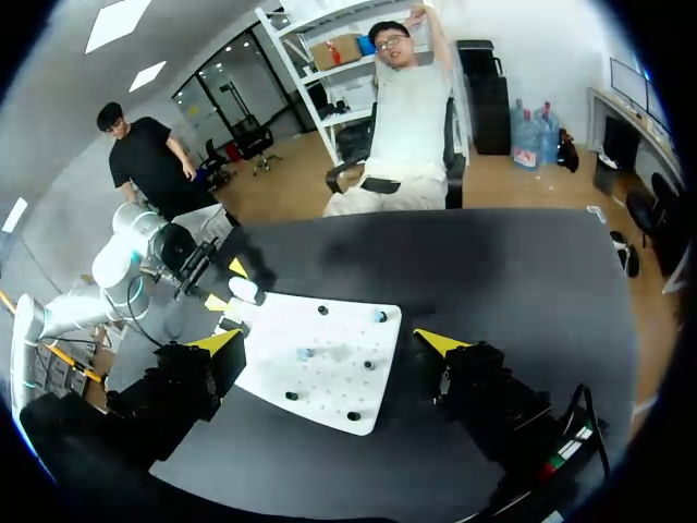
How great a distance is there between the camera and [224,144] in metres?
4.032

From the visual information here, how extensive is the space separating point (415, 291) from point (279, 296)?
205 millimetres

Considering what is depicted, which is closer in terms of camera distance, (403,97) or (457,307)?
(457,307)

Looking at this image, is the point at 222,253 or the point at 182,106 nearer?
the point at 222,253

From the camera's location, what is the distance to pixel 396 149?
0.892 meters

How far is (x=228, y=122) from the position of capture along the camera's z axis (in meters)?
3.659

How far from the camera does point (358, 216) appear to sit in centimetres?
42.3

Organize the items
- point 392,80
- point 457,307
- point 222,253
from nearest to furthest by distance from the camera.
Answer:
1. point 457,307
2. point 222,253
3. point 392,80

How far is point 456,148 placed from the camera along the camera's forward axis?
1571 millimetres

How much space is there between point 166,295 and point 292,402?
51.9 cm

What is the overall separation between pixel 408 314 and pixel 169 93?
5.670 meters

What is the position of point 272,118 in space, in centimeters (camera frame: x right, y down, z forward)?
(-113.8, -244.7, 351.1)

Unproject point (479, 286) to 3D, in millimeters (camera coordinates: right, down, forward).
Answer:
(180, 40, 248)

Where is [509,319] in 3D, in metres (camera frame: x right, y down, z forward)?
(0.200, 0.076, 0.204)

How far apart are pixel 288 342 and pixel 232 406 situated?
0.447 feet

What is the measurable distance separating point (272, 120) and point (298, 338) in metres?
4.259

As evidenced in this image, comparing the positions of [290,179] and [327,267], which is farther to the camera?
[290,179]

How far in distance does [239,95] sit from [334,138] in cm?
294.4

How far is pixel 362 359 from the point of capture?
0.242m

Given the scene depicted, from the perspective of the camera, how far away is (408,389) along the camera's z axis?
0.206 metres

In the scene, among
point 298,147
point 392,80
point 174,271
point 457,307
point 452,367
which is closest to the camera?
point 452,367

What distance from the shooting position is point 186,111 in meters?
3.419

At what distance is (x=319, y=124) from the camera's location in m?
1.665
